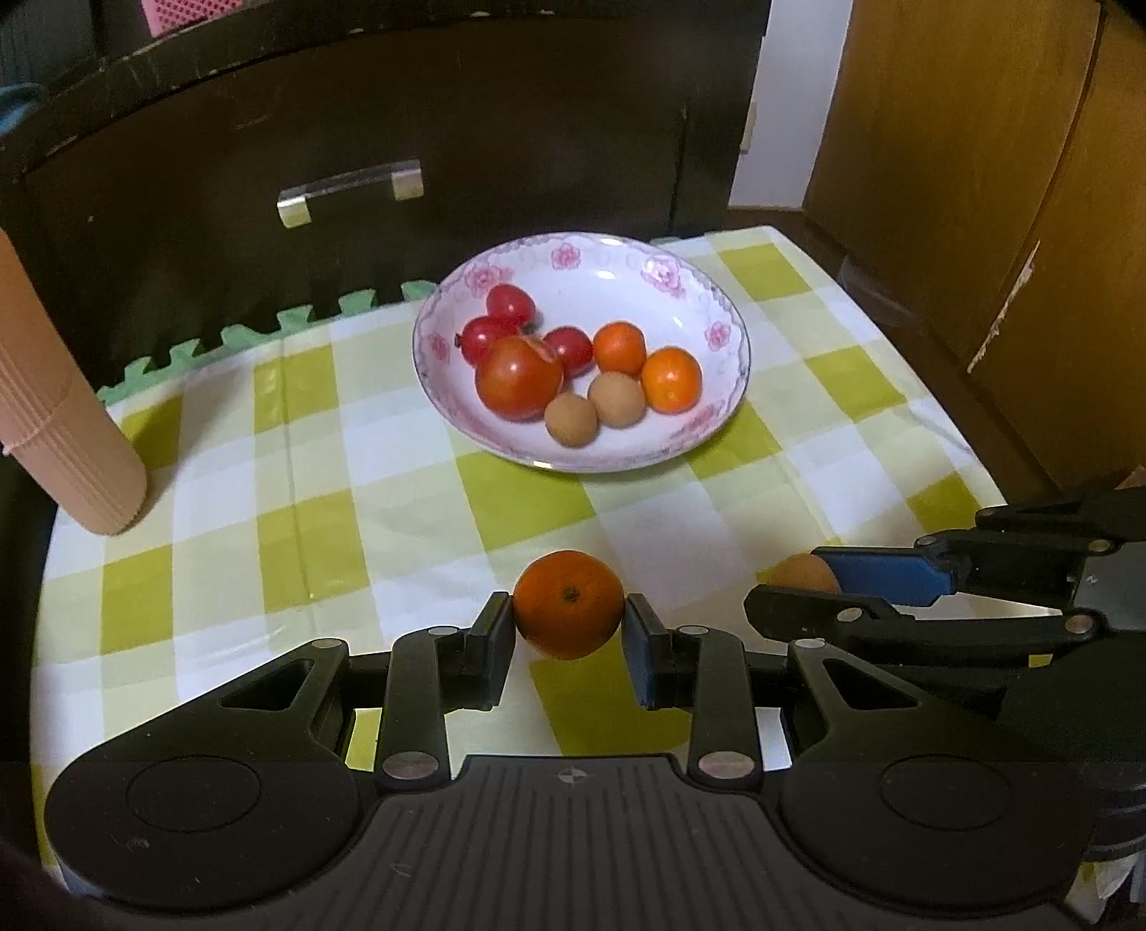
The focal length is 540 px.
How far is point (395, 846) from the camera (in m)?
0.046
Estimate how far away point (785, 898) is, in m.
0.037
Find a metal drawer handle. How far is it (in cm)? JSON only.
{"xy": [400, 176], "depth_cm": 27.1}
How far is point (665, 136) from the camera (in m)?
0.314
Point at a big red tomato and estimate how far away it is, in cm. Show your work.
Location: (519, 376)
Endpoints: (492, 410), (544, 342)
Size in the image = √((544 − 492)² + (410 − 342)²) = 86 px
Real size ≈ 4.3 cm
Depth = focal length × real size ÷ size in the image = 540 × 4.3 ÷ 86 = 27.0 cm
